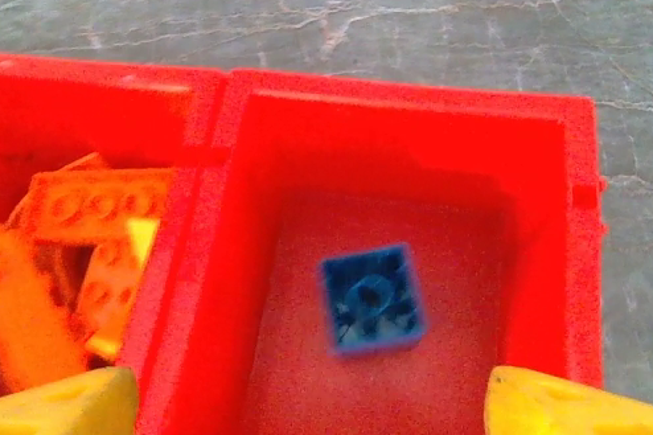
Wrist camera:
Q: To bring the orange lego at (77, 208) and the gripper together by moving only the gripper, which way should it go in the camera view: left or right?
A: left
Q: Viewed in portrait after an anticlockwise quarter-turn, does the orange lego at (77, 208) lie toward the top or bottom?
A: bottom
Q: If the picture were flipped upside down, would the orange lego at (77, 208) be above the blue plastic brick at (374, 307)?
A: no
